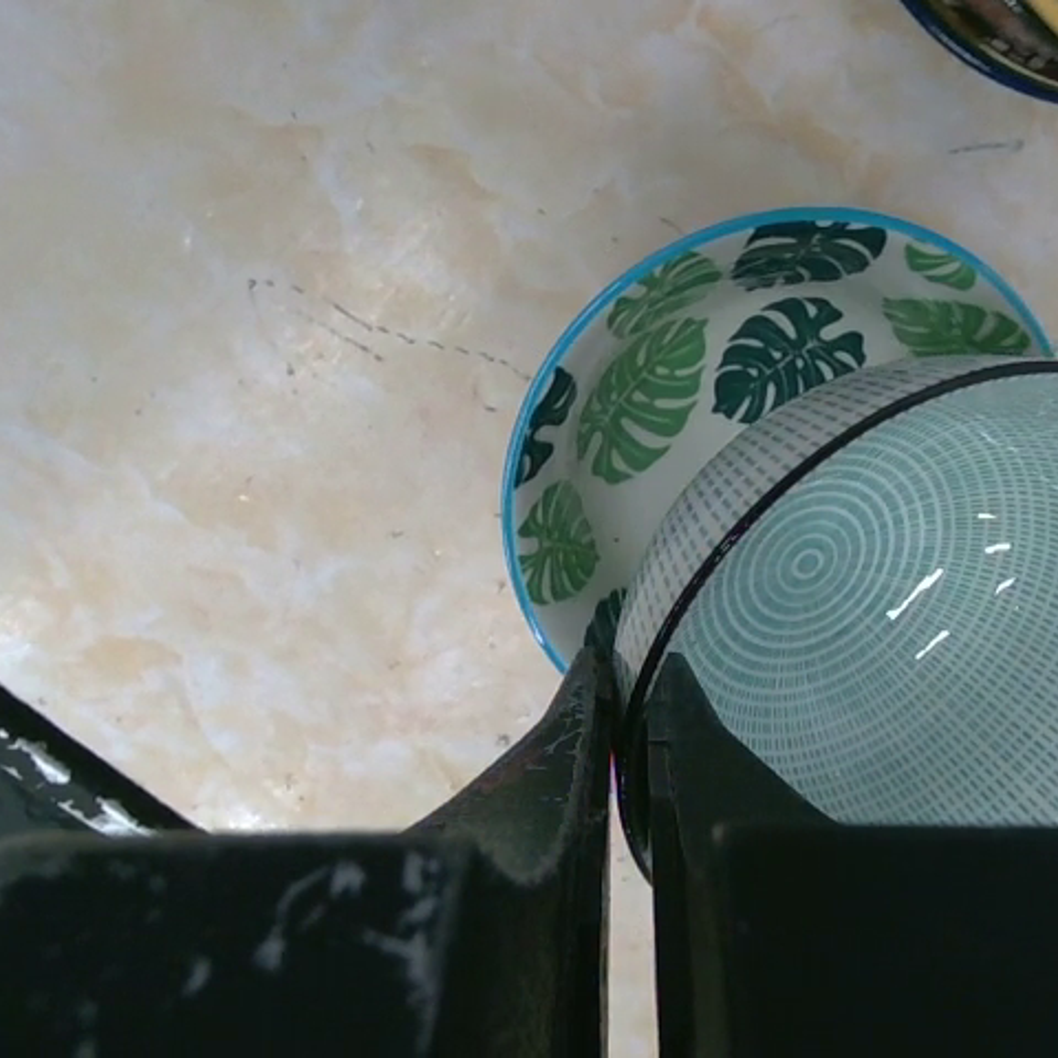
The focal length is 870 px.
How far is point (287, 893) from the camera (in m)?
0.032
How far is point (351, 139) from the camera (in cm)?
19.1
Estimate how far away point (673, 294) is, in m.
0.173
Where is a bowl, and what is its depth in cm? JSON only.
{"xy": [761, 307], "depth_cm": 19.9}
